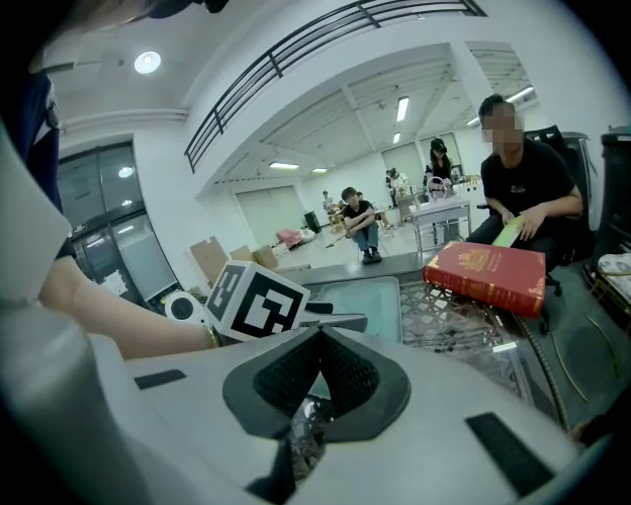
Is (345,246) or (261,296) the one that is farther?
(345,246)

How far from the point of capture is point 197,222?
10.383ft

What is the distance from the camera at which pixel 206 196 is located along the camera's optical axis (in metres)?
3.40

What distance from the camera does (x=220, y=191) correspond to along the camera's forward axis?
376.2 centimetres

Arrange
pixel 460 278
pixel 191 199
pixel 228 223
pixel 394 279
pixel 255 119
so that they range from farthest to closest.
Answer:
pixel 228 223, pixel 191 199, pixel 255 119, pixel 394 279, pixel 460 278

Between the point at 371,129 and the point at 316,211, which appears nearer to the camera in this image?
the point at 371,129

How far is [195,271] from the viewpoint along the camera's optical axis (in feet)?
9.82

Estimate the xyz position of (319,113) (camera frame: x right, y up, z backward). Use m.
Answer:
(0.050, 2.570, -2.260)

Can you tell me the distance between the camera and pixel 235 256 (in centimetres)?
385.4

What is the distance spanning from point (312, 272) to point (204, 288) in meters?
2.69

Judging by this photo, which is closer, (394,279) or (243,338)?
(243,338)

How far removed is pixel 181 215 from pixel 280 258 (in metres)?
3.15

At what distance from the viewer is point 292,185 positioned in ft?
20.95

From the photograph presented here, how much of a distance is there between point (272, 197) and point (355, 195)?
4.44 metres

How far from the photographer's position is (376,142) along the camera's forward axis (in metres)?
4.46

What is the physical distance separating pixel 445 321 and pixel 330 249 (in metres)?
3.83

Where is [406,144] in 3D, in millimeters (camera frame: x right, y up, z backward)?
(3453, 4178, -4613)

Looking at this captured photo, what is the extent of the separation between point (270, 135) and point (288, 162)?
1.65m

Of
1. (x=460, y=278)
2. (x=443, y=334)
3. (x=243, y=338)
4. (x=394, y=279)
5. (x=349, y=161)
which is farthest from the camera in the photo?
(x=349, y=161)

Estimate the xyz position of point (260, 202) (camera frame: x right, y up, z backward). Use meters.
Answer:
(-1.935, 1.736, -5.065)

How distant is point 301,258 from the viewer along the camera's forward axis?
422.2 centimetres

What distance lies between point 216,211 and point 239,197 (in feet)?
3.21

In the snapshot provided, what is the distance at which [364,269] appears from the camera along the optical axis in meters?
1.88
